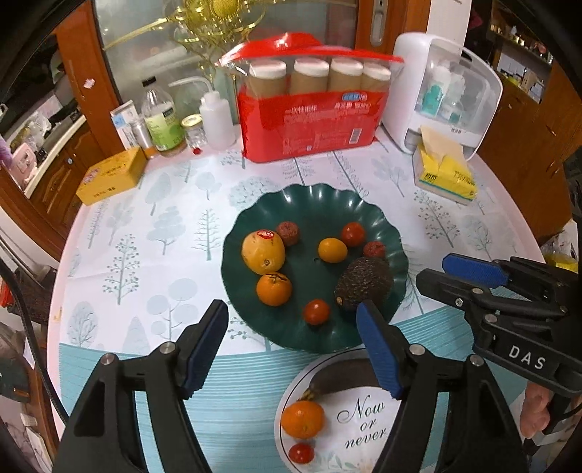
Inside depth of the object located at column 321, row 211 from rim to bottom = 1.9 cm
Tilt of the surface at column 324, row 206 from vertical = 69 deg
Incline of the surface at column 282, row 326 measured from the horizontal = 28 deg
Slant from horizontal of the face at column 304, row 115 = 83 deg
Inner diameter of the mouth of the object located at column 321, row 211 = 22.6 cm
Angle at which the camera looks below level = 57 deg
